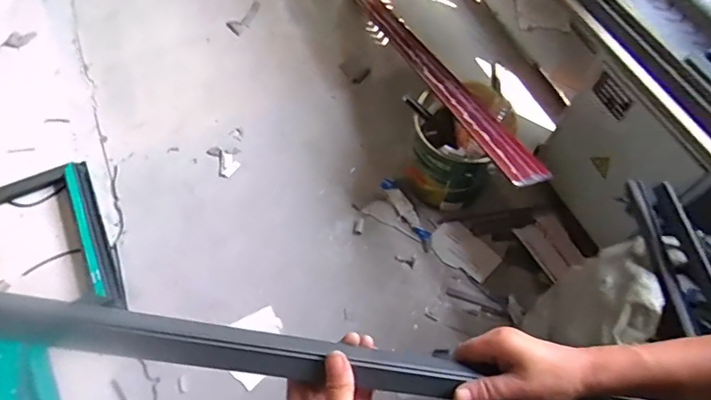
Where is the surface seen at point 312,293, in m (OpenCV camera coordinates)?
(-0.134, 0.293, 1.541)

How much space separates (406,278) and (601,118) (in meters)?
0.729

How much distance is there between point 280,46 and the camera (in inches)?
83.81

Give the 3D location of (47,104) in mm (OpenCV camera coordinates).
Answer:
(-1213, -376, 1930)

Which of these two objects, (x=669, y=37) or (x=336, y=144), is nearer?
(x=669, y=37)

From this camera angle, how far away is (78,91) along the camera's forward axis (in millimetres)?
1982

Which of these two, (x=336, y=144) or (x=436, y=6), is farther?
(x=436, y=6)

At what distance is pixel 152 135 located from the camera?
6.091ft

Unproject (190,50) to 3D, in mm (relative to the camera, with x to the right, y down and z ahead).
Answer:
(-712, -646, 2114)

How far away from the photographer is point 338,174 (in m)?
1.757

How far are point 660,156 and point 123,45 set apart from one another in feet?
6.866

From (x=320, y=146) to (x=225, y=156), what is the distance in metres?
0.351

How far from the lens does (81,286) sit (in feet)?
4.805

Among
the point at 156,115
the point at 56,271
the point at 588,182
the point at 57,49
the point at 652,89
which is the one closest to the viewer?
the point at 652,89

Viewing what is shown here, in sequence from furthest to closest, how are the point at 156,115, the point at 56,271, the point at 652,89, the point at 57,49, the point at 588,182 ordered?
the point at 57,49
the point at 156,115
the point at 56,271
the point at 588,182
the point at 652,89

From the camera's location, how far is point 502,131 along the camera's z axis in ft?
4.124

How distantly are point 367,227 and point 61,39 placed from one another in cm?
163.0

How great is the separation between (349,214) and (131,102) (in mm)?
1006

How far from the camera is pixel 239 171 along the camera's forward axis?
176.8 centimetres

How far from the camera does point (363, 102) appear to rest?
2003 millimetres

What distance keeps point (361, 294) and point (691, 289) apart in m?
0.909

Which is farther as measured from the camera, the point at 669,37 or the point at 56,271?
the point at 56,271

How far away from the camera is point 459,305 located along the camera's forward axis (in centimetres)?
151.7
